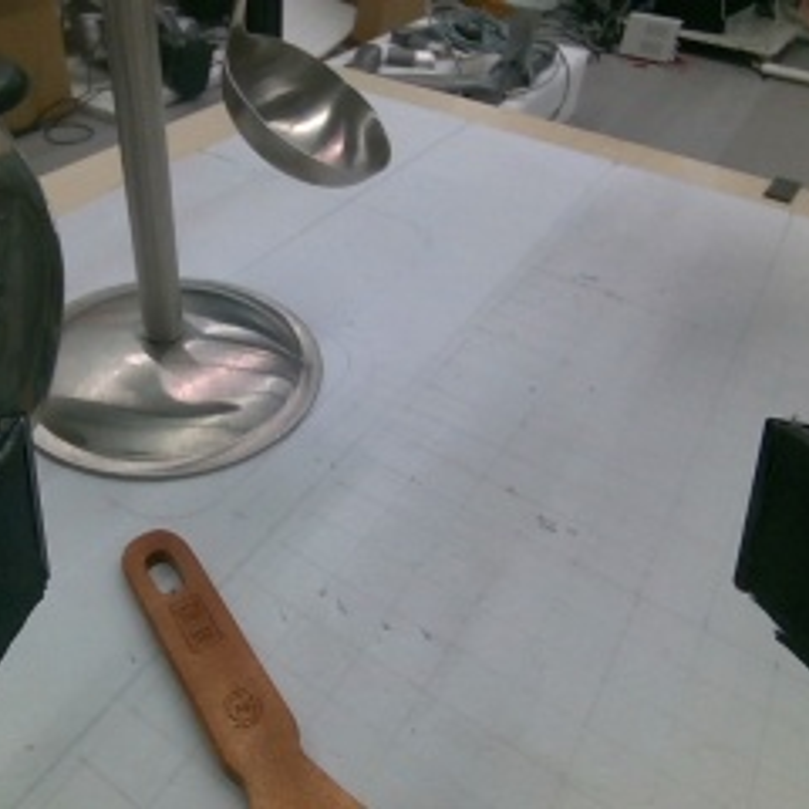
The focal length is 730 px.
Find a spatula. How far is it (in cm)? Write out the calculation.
Position in the image: (234, 699)
Edge pixels: (196, 706), (261, 664)
Apparent span = √((261 − 196)² + (706 − 664)²) = 77 px
Real span ≈ 2.3 cm
Depth = focal length × real span / apparent span = 730 × 2.3 / 77 = 21.8 cm
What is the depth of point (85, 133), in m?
2.10
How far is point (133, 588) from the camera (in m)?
0.25
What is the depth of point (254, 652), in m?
0.24
